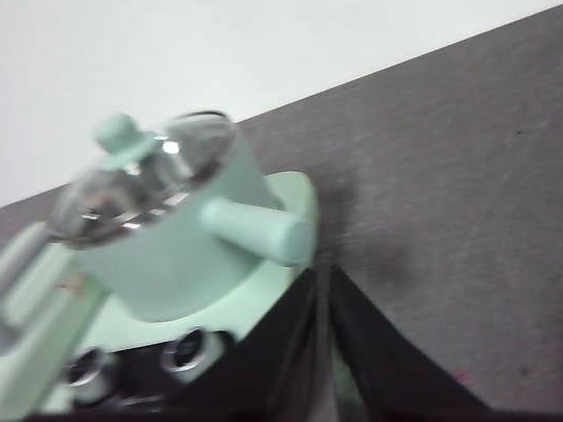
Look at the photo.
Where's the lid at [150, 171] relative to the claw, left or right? left
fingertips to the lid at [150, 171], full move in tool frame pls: 12.6 cm to the left / 5.4 cm down / 22.0 cm forward
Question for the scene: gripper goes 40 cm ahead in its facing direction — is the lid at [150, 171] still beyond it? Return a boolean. False
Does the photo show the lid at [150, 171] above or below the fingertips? Above
